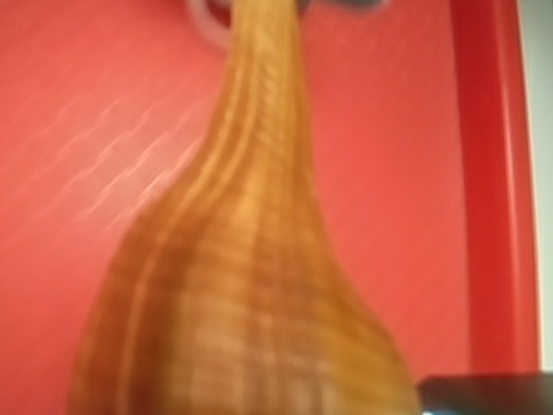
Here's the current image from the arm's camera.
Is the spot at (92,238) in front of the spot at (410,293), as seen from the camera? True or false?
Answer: true
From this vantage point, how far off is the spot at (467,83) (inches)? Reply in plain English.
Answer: Looks like 7.0 inches.
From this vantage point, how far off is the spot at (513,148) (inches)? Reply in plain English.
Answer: Estimated at 6.6 inches.
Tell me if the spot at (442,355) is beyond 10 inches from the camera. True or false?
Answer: false
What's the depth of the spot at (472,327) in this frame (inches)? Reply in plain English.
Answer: 6.8 inches or so.
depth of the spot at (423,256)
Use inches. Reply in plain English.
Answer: Looks like 6.8 inches.
